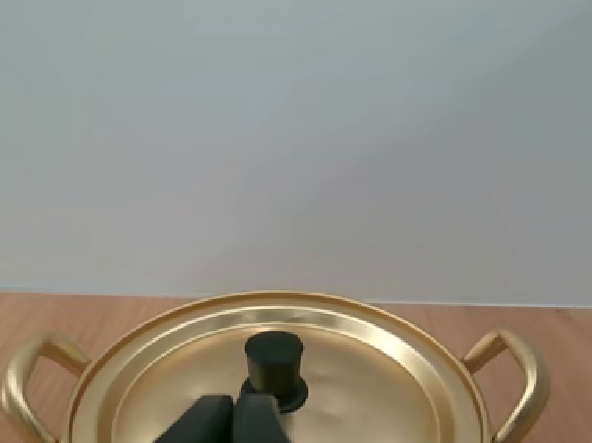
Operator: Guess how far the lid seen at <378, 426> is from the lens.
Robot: 23.4 cm
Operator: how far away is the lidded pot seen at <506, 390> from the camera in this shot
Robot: 35.6 cm
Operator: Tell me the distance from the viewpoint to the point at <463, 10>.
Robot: 36.3 cm
